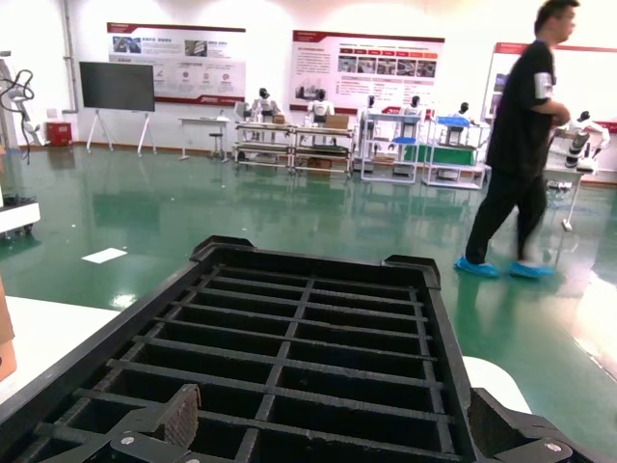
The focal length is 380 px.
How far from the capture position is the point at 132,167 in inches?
250.31

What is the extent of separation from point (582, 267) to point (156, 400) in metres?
3.871

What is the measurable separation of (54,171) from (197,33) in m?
3.574

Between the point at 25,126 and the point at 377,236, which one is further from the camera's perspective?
the point at 377,236

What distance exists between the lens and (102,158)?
6.947m

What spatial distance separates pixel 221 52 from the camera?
7047 mm

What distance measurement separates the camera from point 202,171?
21.418 feet

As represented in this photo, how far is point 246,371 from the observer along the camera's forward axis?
13.87 inches

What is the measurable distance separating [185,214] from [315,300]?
12.264ft

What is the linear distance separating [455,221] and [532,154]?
2358 millimetres

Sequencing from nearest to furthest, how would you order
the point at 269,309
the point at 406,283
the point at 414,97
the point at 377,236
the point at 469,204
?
the point at 269,309
the point at 406,283
the point at 377,236
the point at 469,204
the point at 414,97

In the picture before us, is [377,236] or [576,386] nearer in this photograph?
[576,386]

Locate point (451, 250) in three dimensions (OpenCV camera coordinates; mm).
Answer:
(1309, 152, 3498)

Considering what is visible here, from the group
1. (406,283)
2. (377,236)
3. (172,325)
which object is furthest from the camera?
(377,236)

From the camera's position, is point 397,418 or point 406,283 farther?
point 406,283

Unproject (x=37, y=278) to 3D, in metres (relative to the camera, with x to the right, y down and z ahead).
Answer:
(-1.696, 0.275, 2.317)

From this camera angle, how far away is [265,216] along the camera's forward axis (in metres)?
4.146

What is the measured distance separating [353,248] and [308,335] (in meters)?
2.956

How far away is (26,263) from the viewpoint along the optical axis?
2523 mm

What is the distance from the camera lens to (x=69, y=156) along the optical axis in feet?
22.659

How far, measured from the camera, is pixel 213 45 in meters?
7.029

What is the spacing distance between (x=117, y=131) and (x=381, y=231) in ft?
20.223

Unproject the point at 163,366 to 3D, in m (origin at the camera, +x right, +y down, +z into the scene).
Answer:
(-0.145, 0.131, 0.371)
